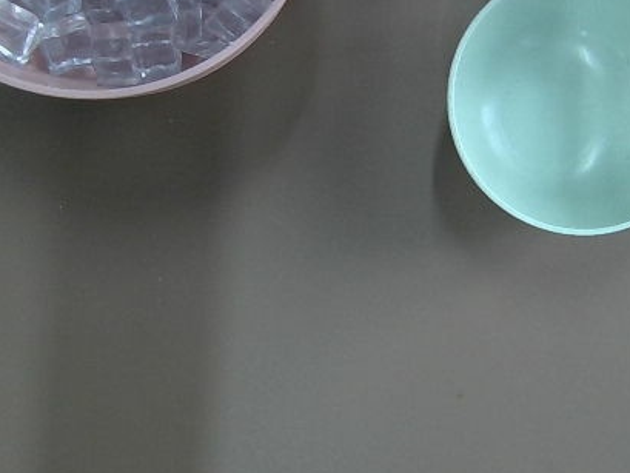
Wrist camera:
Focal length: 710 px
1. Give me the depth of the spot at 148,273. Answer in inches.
15.8 inches
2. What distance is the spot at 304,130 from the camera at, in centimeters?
39.8 centimeters
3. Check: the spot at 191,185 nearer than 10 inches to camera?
no
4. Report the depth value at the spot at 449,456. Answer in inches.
15.7 inches
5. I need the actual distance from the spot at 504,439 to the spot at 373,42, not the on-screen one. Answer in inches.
9.3 inches
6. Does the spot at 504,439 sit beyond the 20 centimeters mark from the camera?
yes
